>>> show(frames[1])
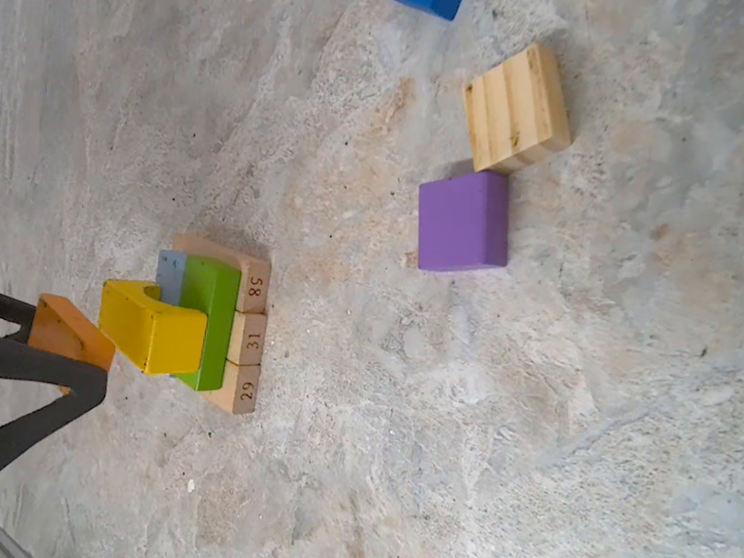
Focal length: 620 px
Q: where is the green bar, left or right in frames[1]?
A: left
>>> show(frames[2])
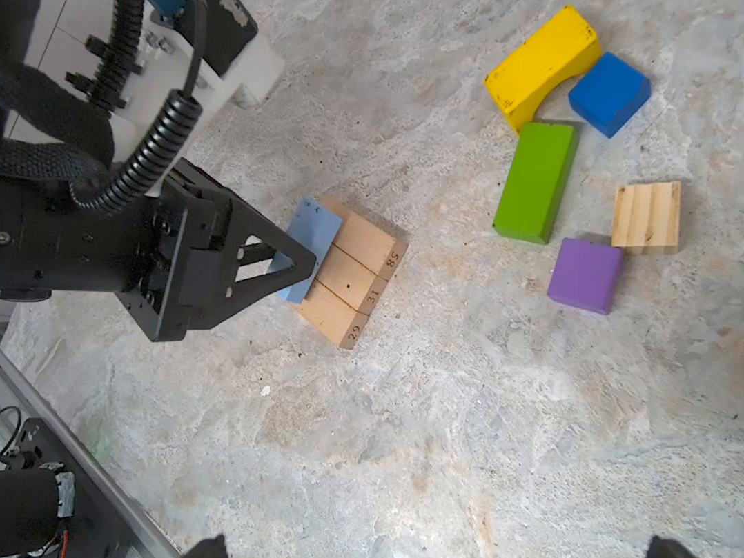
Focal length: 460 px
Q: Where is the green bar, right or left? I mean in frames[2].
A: right
